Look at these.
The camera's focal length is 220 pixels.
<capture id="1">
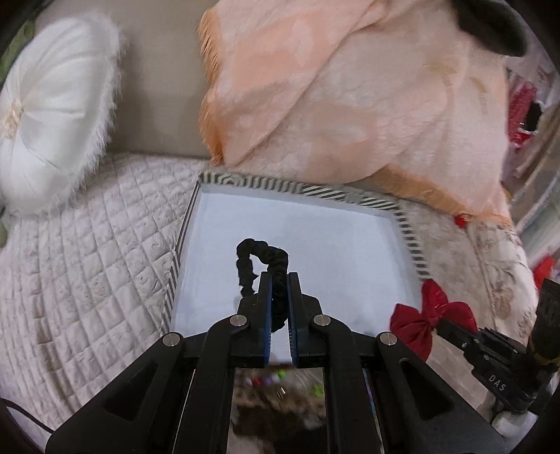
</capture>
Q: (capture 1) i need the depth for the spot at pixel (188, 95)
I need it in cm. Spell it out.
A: twenty-nine centimetres
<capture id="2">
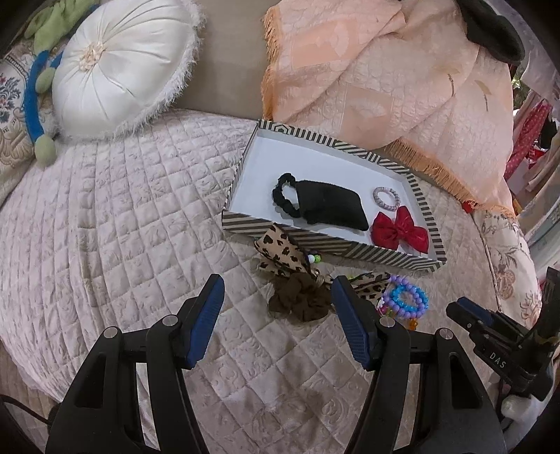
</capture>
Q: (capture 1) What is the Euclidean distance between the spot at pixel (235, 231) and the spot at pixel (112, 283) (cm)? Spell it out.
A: seventeen centimetres
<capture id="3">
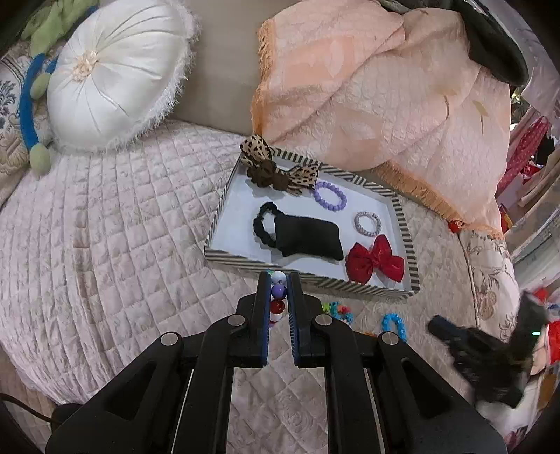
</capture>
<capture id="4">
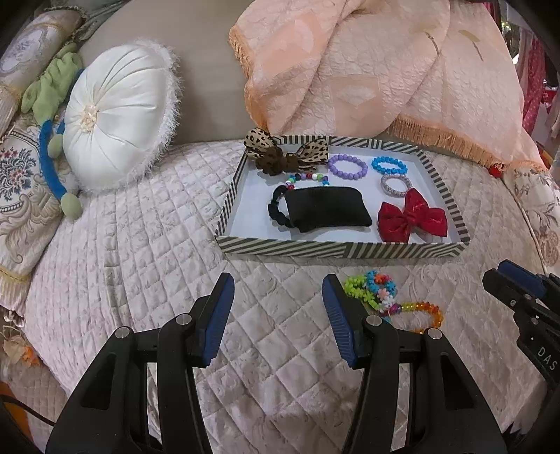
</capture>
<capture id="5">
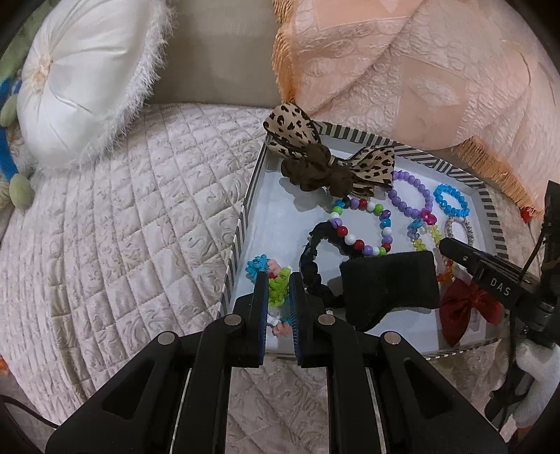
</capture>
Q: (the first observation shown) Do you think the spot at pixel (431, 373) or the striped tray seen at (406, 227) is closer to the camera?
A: the spot at pixel (431, 373)
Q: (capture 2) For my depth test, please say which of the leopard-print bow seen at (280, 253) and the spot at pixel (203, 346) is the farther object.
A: the leopard-print bow seen at (280, 253)
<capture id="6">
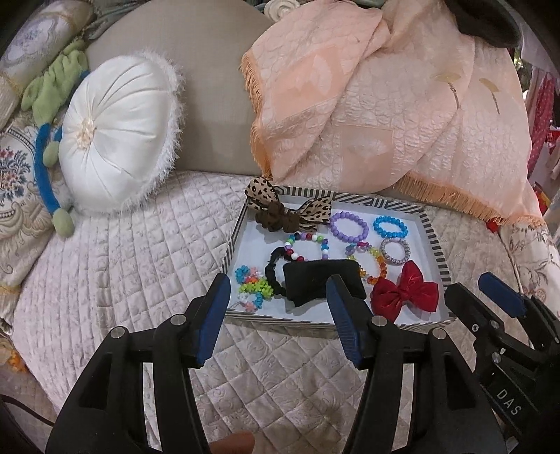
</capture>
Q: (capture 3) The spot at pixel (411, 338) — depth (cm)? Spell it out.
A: twenty-seven centimetres
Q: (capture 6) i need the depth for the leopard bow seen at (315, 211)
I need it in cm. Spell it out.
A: thirty-four centimetres
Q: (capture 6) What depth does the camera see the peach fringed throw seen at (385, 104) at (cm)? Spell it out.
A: thirty-one centimetres
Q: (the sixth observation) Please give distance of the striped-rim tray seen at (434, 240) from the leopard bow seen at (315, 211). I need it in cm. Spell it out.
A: twenty-two centimetres
